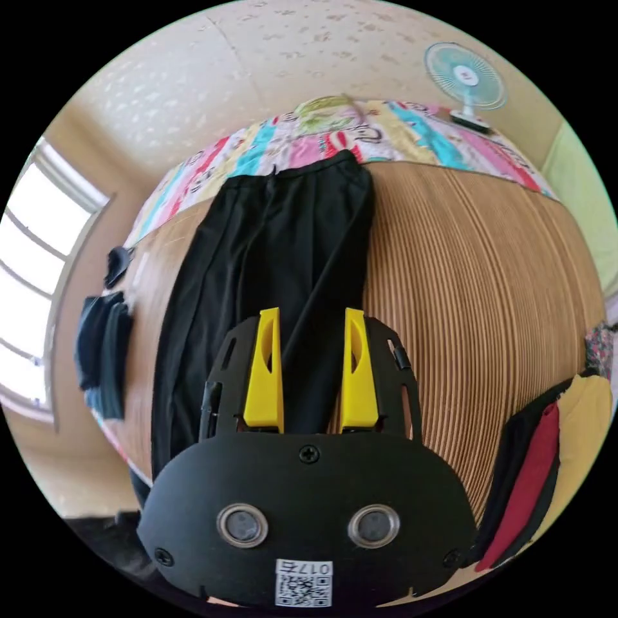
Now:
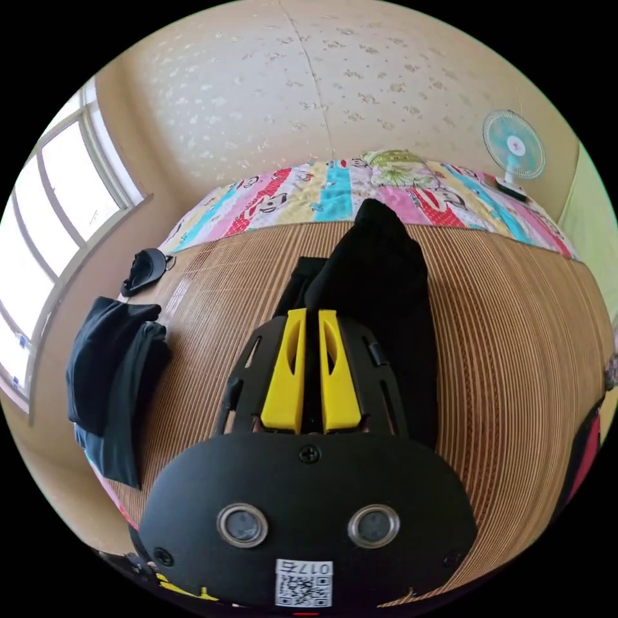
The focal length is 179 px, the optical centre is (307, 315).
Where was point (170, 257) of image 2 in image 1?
[132, 248]
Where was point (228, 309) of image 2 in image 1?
[158, 279]
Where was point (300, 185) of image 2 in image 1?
[229, 154]
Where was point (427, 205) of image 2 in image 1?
[333, 147]
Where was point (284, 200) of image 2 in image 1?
[208, 176]
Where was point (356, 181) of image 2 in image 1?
[276, 139]
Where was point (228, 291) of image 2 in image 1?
[160, 266]
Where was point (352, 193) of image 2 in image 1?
[264, 154]
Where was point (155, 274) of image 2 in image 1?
[124, 266]
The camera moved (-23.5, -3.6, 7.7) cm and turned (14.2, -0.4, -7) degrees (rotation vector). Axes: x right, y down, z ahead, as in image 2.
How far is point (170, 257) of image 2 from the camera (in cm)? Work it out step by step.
Match in image 1: (132, 248)
Lens distortion: too large to triangulate
Depth ≈ 56.7 cm
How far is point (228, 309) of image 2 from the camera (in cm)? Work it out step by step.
Match in image 1: (158, 279)
Lens distortion: too large to triangulate
Depth ≈ 31.9 cm
